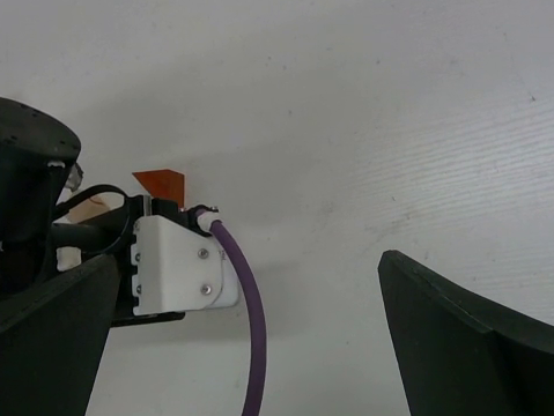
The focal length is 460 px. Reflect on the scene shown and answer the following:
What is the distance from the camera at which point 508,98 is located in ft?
1.17

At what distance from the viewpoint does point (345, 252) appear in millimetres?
384

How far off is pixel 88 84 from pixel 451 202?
0.40 m

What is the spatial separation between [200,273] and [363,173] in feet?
0.61

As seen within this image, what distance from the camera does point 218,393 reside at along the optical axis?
40.6cm

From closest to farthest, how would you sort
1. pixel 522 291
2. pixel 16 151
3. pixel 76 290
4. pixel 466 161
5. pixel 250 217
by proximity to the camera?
pixel 76 290 → pixel 16 151 → pixel 522 291 → pixel 466 161 → pixel 250 217

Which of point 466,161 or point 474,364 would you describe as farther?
point 466,161

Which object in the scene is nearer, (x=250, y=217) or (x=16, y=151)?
(x=16, y=151)

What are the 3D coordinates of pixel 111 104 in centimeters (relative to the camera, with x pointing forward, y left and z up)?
(48.6, 17.9, 11.2)

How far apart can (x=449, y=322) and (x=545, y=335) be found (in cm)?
1.9

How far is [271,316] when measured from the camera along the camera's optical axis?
0.40 m

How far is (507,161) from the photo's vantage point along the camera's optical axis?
0.35 meters

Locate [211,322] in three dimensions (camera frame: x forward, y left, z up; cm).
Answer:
(41.6, 6.0, -10.5)

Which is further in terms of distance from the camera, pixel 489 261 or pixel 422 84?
pixel 422 84

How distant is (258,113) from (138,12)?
0.638 ft

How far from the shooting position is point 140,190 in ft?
1.51

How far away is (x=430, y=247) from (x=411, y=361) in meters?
0.26

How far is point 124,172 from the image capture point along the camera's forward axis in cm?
46.9

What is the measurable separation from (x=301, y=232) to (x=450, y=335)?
305 mm

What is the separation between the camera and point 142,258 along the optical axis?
265 millimetres

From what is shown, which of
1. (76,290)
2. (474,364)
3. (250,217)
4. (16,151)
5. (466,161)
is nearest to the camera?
(474,364)

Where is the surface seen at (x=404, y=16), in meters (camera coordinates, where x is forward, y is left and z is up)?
(0.392, -0.109, 0.164)

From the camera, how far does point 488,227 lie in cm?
35.0
